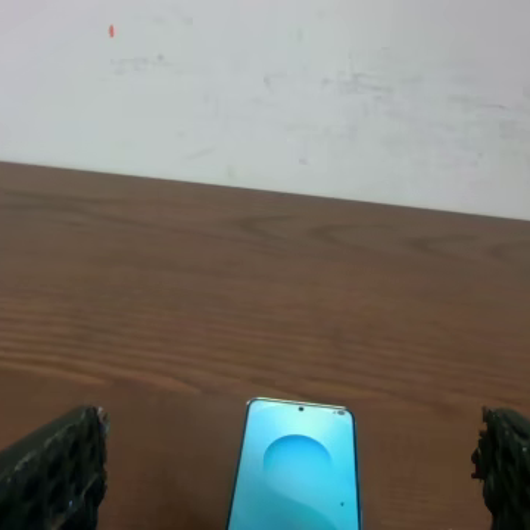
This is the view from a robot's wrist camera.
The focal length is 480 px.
Question: Teleop check: in the wrist view, should I jog up or down to line up with the phone, and how far?
Answer: Nudge it 0.153 m down.

Question: What is the depth gap between the gripper fingertips and the phone, along the approach direction only?
Answer: 0.107 m ahead.

Question: Where does the phone sit laterally compared with the fingertips?
Answer: 0.003 m to the right, roughly.

